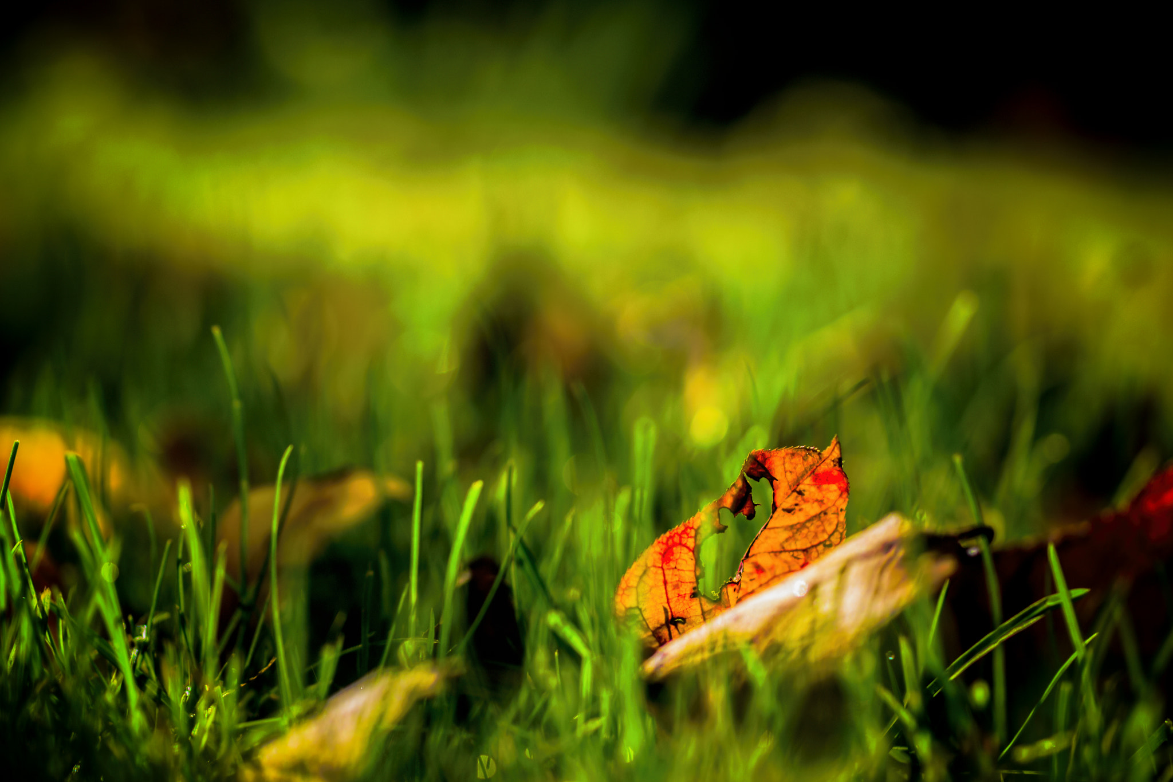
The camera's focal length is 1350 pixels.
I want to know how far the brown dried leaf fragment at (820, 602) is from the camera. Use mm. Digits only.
220
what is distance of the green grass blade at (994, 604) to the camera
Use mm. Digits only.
236
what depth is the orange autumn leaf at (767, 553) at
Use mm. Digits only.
245
